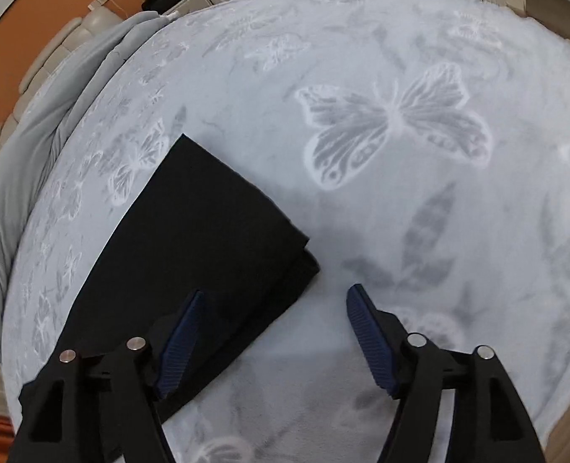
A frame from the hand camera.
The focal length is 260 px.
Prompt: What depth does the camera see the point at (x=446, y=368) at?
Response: Approximately 2.5 inches

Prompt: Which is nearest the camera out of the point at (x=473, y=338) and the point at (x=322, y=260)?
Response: The point at (x=473, y=338)

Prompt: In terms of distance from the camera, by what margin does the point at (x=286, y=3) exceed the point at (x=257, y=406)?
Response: Approximately 6.5 inches

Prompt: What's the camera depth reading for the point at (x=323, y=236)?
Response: Approximately 5.4 inches

